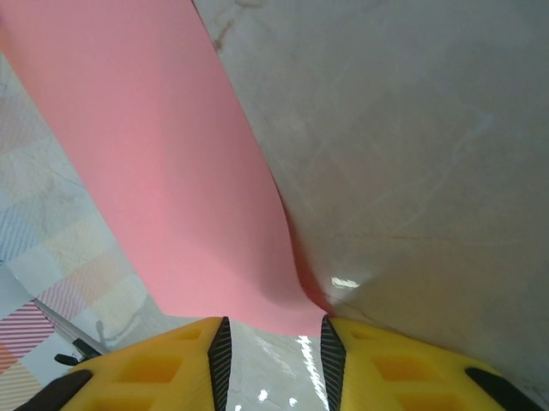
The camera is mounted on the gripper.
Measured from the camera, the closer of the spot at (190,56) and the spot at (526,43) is the spot at (526,43).
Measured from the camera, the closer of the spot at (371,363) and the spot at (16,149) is the spot at (371,363).
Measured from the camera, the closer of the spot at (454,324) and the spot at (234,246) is the spot at (454,324).
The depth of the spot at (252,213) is 8.5 cm.
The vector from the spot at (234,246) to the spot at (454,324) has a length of 5.9 cm.
